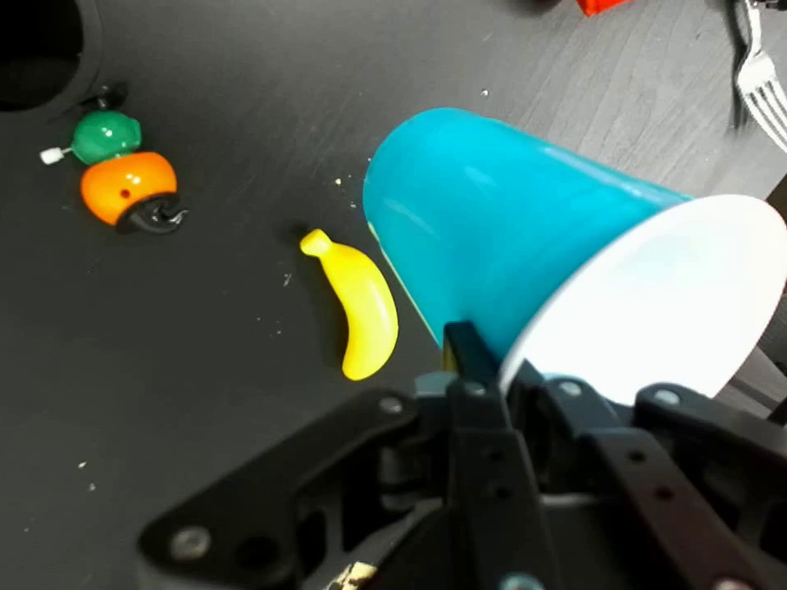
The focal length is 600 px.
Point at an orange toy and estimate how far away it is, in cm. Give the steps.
Pixel: (129, 183)
Endpoints: (90, 210), (176, 185)
Span in the image = √((176 - 90)² + (210 - 185)²) = 90 px
Physical span ≈ 3.9 cm
Distance = focal length × physical span / span in the image = 600 × 3.9 / 90 = 26.0 cm
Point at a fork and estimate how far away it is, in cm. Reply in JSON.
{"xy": [764, 97], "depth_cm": 39.7}
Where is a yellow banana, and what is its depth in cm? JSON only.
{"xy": [359, 283], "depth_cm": 34.1}
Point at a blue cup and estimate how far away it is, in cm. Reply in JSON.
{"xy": [494, 210], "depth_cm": 16.8}
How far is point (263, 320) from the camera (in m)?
0.355
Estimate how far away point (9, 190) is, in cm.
28.8
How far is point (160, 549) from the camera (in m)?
0.083
